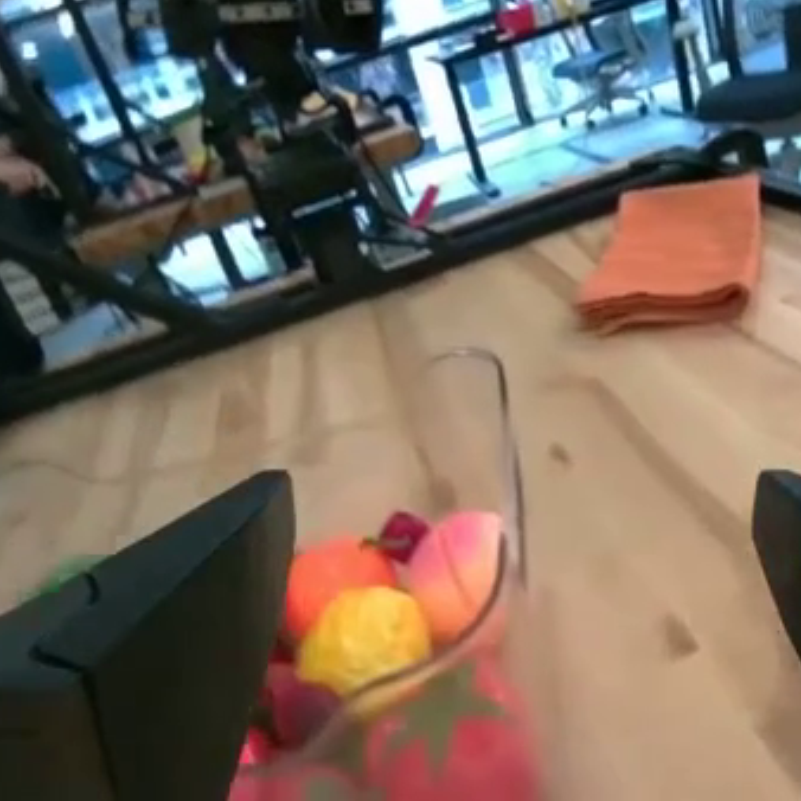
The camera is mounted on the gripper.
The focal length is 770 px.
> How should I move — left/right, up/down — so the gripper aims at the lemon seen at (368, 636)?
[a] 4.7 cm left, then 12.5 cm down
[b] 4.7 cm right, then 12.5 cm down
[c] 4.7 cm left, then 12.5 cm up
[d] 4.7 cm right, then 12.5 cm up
a
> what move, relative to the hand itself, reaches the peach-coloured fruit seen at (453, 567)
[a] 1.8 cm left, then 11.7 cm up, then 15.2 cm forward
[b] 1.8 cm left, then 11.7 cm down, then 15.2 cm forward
b
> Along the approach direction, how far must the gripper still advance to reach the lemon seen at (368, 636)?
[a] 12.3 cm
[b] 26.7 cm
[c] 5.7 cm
a
